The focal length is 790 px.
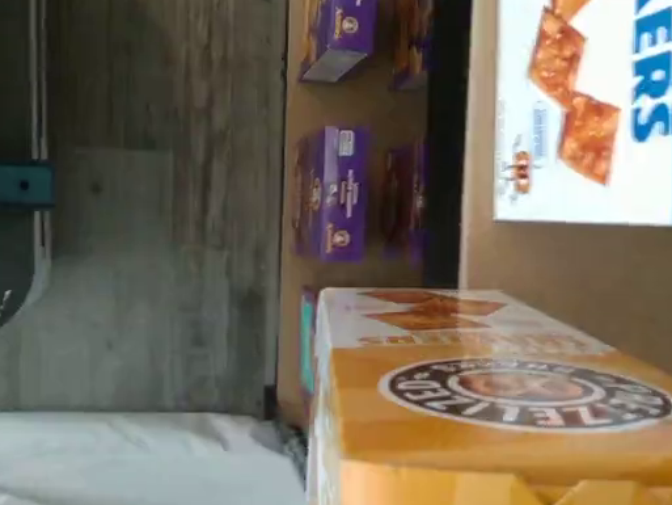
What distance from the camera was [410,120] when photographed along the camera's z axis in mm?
1022

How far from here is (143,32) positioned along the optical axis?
1.03 meters

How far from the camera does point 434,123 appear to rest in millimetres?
406

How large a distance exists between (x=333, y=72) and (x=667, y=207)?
735mm

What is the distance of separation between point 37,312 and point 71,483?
21.8 centimetres

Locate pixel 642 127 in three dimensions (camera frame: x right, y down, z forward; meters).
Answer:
(0.094, -0.038, 0.242)

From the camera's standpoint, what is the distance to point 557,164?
296 millimetres

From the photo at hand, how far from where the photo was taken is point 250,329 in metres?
1.07

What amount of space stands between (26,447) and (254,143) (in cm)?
48.1

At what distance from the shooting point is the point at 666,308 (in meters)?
0.38

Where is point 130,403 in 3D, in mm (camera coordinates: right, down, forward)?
(-271, 198, 1045)

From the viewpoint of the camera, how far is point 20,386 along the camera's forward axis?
3.333 ft

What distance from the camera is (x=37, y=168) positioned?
0.67m

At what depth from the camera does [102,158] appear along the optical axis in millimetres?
1024

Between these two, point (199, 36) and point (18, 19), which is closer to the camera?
point (18, 19)

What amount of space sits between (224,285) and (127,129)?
0.24 meters

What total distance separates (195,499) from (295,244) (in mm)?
348

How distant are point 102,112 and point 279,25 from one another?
0.26 meters

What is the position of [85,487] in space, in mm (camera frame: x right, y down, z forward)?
(-314, 294, 999)

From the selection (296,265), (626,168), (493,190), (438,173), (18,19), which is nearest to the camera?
(626,168)

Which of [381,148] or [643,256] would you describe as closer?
[643,256]

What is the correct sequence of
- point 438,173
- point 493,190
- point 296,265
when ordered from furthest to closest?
point 296,265 → point 438,173 → point 493,190

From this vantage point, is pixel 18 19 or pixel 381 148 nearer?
pixel 18 19
